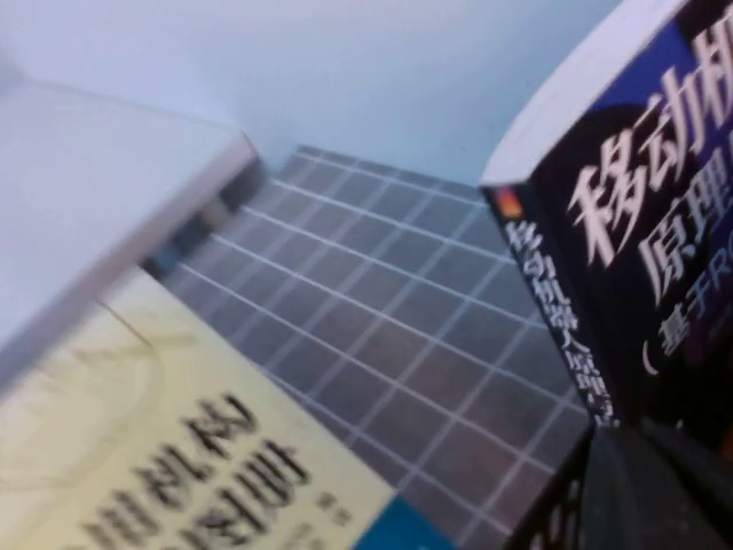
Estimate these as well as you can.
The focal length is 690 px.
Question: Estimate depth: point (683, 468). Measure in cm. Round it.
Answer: ~10cm

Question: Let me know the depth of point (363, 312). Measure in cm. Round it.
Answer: ~47cm

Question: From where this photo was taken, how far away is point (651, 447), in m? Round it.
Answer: ~0.10m

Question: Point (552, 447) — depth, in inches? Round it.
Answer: ~14in

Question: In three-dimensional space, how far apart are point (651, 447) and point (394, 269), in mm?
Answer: ~386mm

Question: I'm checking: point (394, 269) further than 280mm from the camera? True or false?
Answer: True

